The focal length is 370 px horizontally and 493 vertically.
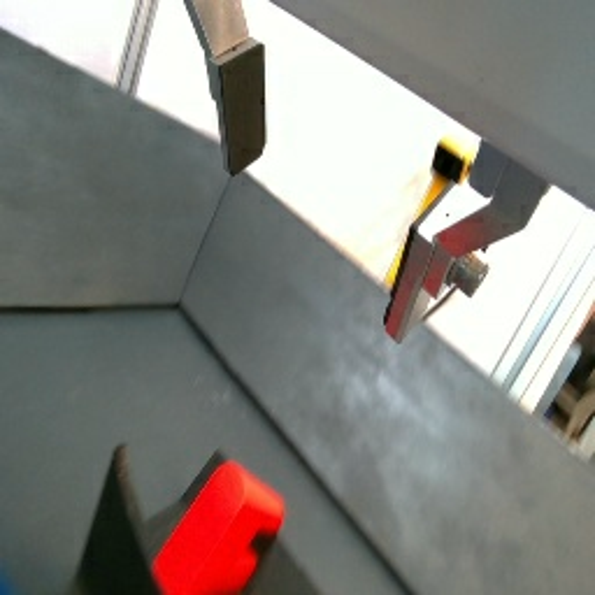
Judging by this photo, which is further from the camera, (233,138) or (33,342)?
(33,342)

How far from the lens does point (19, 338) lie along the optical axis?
1.056 feet

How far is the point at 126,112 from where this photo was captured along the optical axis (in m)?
0.455

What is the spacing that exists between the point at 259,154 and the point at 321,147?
1.651ft

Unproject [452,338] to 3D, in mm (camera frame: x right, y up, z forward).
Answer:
(235, -42, 528)

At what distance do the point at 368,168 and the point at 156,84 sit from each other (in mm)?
563

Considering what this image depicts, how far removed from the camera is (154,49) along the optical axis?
85.9 centimetres

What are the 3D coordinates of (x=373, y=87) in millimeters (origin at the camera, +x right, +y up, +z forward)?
(136, 264, 598)

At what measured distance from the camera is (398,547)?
35.0 cm

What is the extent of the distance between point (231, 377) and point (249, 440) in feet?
0.268

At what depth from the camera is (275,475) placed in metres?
0.366

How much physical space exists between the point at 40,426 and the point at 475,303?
518 millimetres

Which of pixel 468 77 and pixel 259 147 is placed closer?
pixel 468 77

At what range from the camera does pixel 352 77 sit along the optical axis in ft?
2.022

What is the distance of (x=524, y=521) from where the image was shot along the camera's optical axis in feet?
1.163

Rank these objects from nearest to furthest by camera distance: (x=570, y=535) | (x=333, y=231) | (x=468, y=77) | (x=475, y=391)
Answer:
1. (x=468, y=77)
2. (x=570, y=535)
3. (x=475, y=391)
4. (x=333, y=231)

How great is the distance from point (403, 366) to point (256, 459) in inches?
7.55

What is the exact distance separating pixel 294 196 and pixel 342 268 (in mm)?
198

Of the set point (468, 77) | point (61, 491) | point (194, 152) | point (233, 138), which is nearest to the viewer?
point (468, 77)

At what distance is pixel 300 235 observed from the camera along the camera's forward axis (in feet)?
1.753

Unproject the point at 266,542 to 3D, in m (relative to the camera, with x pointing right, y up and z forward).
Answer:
(-0.018, -0.131, 0.261)

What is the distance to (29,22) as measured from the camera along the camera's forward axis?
2.370 ft

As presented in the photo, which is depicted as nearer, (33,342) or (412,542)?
(33,342)
